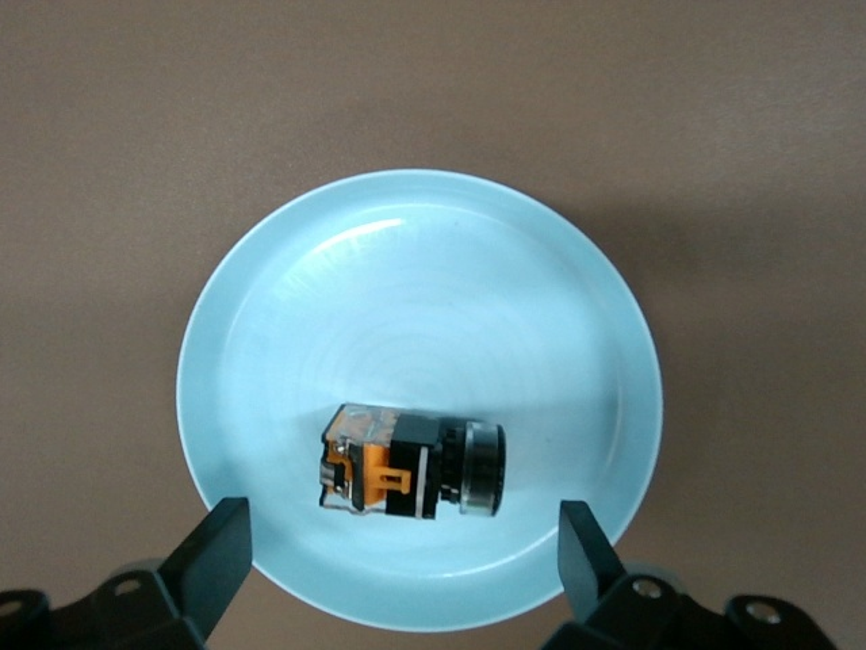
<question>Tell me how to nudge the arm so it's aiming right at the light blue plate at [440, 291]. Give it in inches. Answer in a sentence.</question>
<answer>The planar move that aligns the end effector with the light blue plate is 0.5 in to the right and 2.9 in up.</answer>
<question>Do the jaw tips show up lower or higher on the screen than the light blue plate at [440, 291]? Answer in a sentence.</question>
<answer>The jaw tips are lower in the picture.</answer>
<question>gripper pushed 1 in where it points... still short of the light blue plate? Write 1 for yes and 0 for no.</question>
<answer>1</answer>
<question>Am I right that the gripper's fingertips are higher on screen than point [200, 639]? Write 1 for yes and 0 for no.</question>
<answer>1.</answer>
